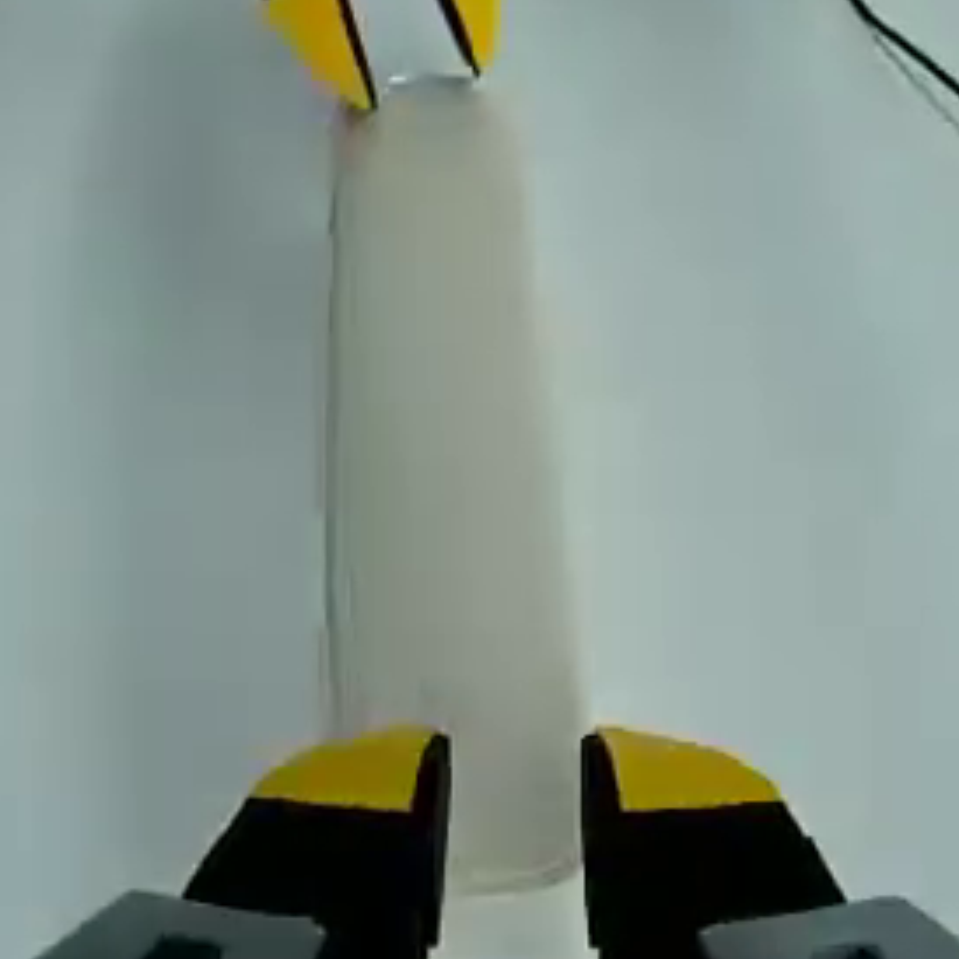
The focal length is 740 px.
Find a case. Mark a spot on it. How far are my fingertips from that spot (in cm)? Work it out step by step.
Where the fingertips would meet: pixel (578, 702), depth ≈ 12.8 cm
Case: pixel (442, 474), depth ≈ 16.5 cm
Ahead = object depth - fingertip depth = 16.5 - 12.8 = 3.7 cm
Right of the fingertips ≈ -2.8 cm
Down from the fingertips ≈ -3.9 cm
Straight-line distance = sqrt(ahead^2 + right^2 + down^2) = sqrt(3.7^2 + (-2.8)^2 + (-3.9)^2) = 6.1 cm
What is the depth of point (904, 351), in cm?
26.5
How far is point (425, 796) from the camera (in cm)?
8.7
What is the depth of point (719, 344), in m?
0.245
